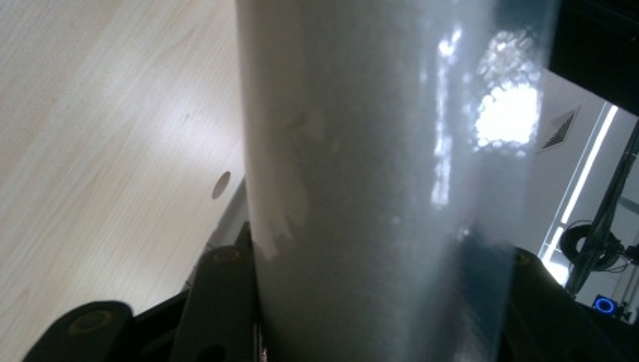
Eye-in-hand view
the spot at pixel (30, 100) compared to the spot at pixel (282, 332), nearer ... spot at pixel (282, 332)
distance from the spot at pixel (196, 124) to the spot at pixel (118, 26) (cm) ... 15.0
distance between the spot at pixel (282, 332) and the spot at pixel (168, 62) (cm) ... 24.6
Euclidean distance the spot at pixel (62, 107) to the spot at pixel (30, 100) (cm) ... 1.8
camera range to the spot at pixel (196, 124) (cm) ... 34.0
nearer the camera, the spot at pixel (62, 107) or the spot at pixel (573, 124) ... spot at pixel (62, 107)
